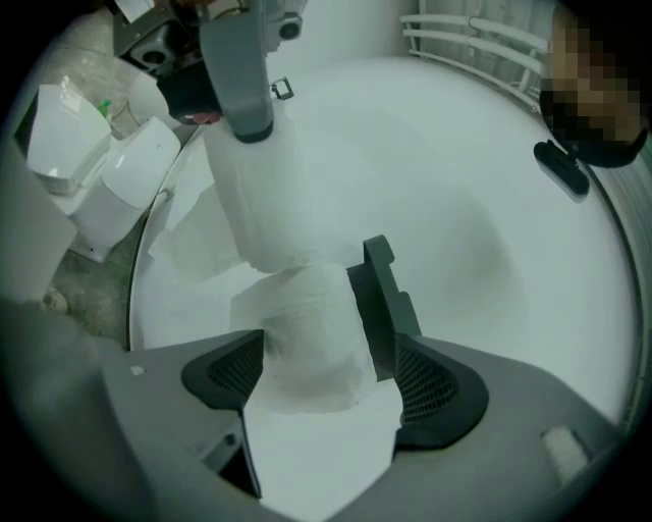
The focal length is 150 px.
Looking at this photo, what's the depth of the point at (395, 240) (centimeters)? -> 23.0 centimeters
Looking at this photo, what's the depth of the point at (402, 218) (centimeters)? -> 23.8 centimeters
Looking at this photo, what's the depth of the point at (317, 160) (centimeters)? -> 32.6 centimeters
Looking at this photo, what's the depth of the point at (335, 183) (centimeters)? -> 29.1 centimeters
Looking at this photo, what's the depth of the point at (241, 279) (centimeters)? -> 26.3 centimeters
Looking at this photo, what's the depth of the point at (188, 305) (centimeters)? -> 27.7 centimeters
